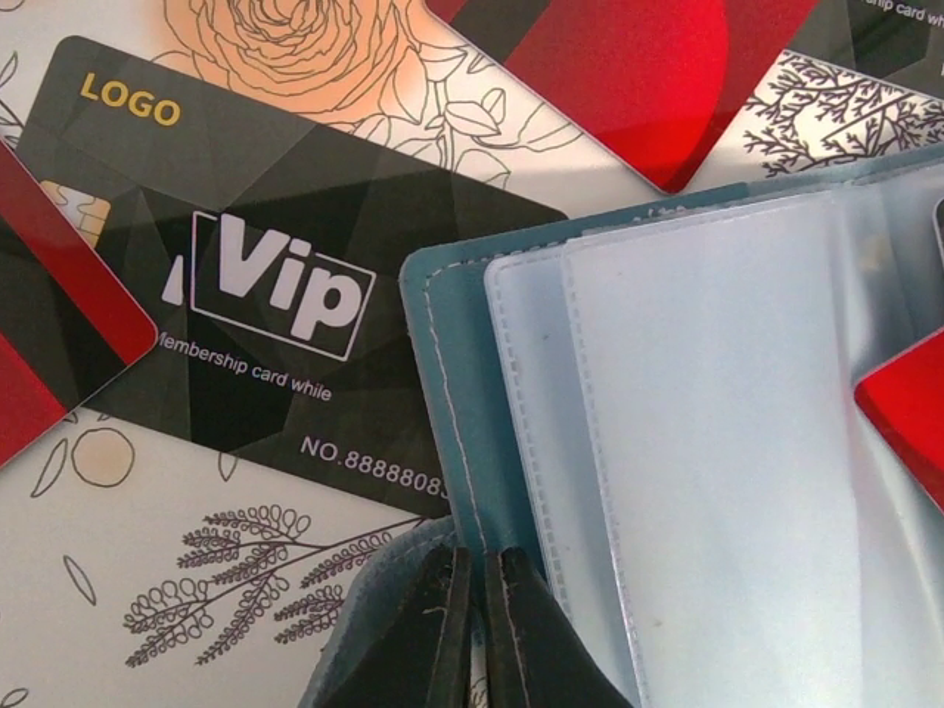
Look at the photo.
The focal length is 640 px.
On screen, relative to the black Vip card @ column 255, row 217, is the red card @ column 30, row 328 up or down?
down
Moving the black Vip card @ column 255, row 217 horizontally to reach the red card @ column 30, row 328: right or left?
left
